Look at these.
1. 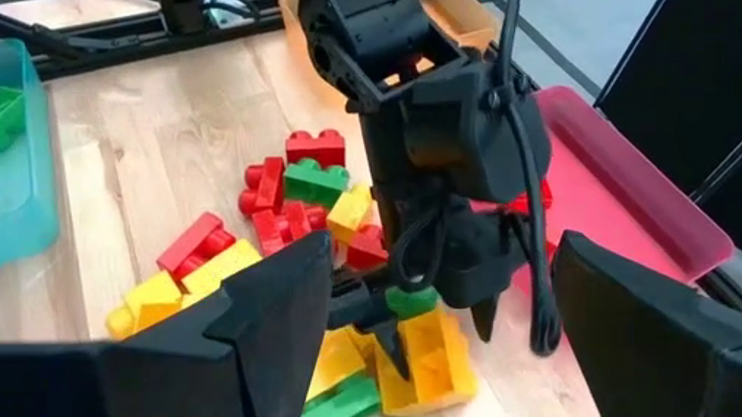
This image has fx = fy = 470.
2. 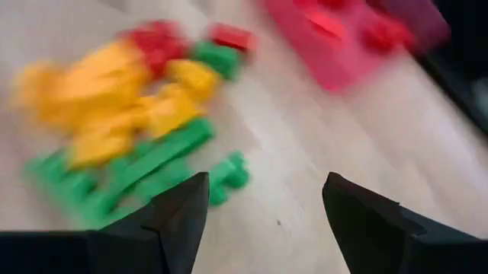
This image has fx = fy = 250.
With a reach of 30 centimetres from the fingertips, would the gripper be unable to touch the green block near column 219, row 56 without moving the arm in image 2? No.
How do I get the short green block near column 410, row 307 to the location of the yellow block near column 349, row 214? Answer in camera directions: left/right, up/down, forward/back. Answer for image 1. Left by 5.8 centimetres, up by 6.4 centimetres and forward by 8.9 centimetres.
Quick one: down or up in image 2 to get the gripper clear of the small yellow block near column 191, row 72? Down.
